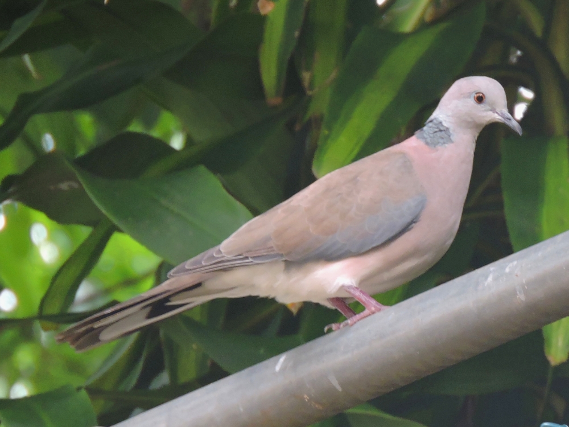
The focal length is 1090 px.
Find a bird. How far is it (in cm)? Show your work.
Position in the image: (336, 229)
Edges: (77, 349), (520, 130)
Size in pixels = √((520 - 77)² + (349 - 130)²) = 494 px
Real size ≈ 24.7 cm
Depth = focal length × real size / size in pixels = 1090 × 24.7 / 494 = 54.5 cm
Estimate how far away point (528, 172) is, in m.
0.58
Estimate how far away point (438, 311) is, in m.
0.40
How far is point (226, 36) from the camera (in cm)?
67.1
